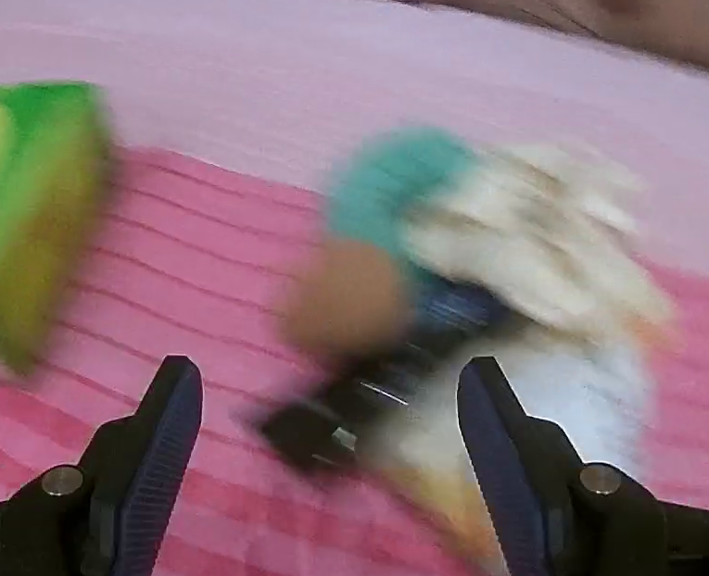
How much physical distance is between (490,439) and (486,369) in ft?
0.062

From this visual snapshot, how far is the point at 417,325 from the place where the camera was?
19.9cm

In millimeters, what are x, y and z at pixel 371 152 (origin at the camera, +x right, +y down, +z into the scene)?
(8, -60, 248)

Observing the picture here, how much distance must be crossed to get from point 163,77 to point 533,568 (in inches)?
13.83

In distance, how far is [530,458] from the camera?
8.6 centimetres

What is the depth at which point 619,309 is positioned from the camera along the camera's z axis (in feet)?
0.624

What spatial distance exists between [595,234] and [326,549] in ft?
0.471

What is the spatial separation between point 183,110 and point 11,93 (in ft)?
0.370

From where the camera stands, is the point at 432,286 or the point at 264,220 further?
the point at 264,220

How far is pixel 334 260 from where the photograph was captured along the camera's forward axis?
201 mm

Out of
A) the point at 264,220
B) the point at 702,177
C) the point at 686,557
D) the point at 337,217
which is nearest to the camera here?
the point at 686,557

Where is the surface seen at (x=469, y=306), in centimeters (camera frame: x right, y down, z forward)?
(4.0, 0.7, 19.8)

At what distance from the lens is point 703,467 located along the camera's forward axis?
191mm

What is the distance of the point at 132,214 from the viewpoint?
10.15 inches

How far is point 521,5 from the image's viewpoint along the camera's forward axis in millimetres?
373

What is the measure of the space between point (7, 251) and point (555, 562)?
0.643 feet

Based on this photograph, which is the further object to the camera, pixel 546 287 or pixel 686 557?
pixel 546 287

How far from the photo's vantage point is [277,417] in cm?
19.6

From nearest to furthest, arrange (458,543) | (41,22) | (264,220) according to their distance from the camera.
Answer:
(458,543) → (264,220) → (41,22)

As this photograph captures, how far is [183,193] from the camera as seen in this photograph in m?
0.269

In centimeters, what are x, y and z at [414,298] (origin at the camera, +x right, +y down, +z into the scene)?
(2.2, 0.4, 20.6)

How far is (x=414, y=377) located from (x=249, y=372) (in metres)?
0.067

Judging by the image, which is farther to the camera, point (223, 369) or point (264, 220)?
point (264, 220)
